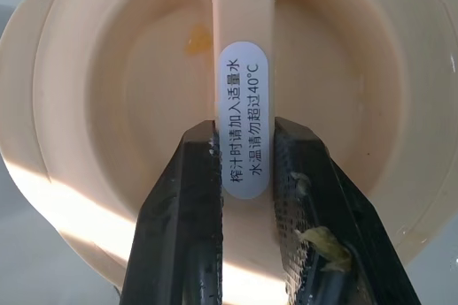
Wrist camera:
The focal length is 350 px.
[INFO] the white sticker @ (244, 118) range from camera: 8.7 centimetres
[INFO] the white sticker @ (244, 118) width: 1.2 centimetres
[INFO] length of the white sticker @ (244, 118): 4.0 centimetres
